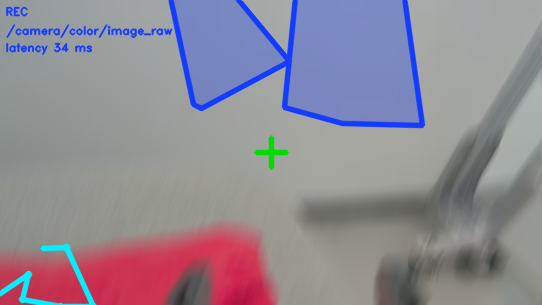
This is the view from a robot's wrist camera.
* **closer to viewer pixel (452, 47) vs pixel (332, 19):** pixel (332, 19)
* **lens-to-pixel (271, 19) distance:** 599 millimeters
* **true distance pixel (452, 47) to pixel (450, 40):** 17 millimeters
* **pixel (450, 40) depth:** 706 millimeters
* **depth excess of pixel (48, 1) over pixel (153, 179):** 130 millimeters
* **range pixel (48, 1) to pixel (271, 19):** 272 millimeters
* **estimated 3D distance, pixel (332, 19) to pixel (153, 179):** 377 millimeters
